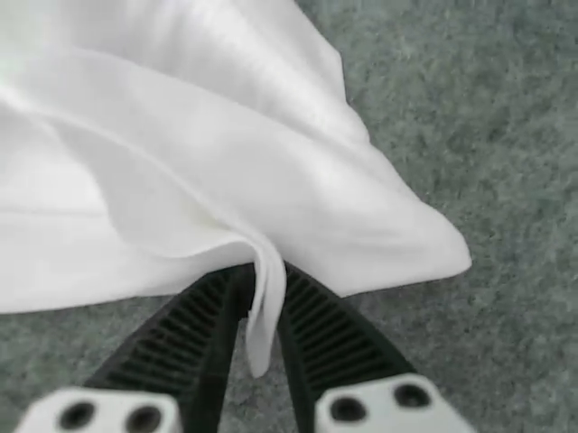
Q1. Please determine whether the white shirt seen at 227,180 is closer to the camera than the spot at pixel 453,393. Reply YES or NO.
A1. YES.

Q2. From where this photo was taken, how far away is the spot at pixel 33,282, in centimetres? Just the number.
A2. 11.4

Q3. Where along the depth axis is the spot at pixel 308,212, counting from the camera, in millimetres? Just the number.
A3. 121

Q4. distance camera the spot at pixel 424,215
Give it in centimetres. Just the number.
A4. 12.2

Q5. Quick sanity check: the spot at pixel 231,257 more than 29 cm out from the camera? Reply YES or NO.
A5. NO.

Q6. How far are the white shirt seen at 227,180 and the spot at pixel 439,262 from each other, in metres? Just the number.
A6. 0.069

